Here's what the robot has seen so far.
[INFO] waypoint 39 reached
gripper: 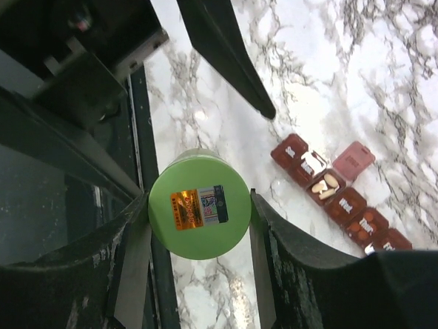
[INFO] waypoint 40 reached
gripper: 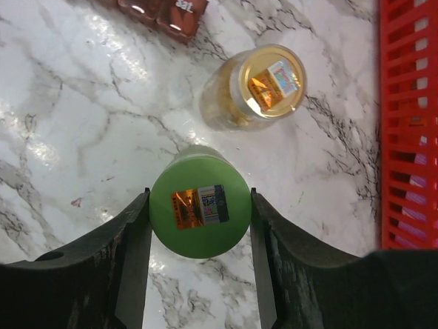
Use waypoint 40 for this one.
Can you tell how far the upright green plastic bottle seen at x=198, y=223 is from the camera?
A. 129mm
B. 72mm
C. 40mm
A
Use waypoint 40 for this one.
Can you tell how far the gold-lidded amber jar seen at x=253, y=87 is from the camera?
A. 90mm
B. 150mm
B
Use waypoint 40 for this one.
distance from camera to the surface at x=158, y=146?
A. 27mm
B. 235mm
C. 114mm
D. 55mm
B
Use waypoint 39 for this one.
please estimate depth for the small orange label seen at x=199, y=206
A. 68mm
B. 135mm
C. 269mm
B
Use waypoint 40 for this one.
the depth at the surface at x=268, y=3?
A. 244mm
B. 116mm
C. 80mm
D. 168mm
A
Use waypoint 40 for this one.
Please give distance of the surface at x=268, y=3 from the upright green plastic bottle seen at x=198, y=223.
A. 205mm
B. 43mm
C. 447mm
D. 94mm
A
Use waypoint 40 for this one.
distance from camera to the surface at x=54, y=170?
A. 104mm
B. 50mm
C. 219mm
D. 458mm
C
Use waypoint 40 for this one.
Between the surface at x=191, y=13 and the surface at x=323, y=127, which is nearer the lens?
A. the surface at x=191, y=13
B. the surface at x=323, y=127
A
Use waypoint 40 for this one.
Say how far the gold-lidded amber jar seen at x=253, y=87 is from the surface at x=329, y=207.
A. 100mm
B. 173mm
B
